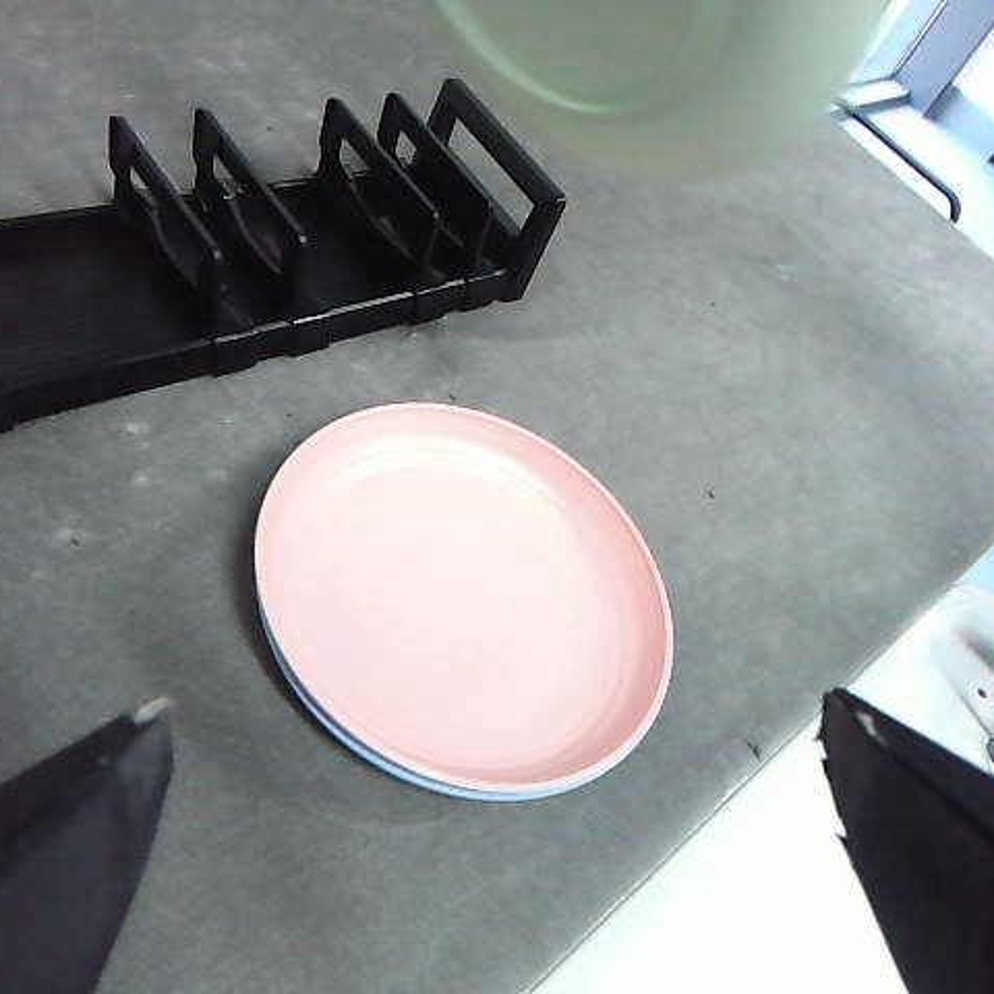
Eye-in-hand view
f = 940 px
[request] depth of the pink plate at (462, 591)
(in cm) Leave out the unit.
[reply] 45.6
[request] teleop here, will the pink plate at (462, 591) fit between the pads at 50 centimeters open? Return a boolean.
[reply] True
